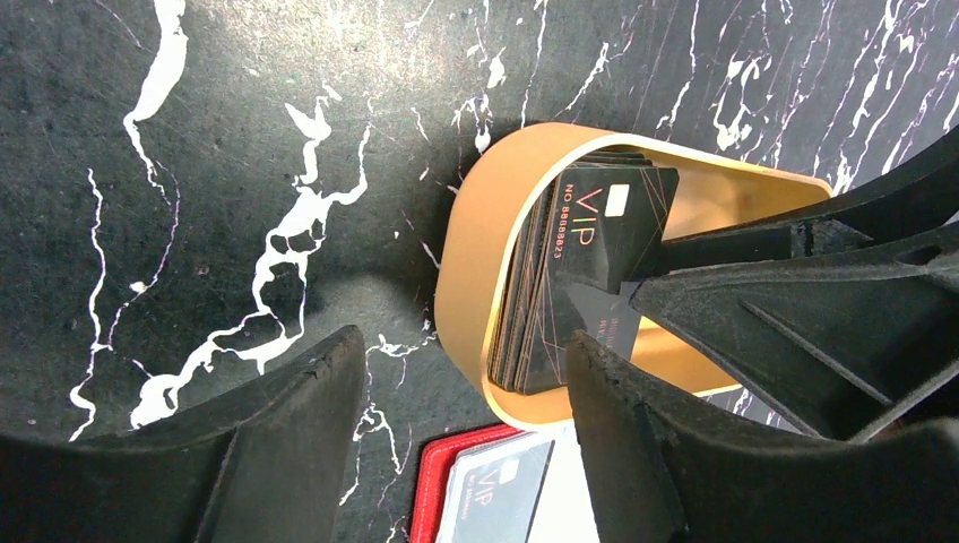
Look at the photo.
Q1. What is the fingertip distance to the cards seen at 587,260?
A1. 2.1 inches

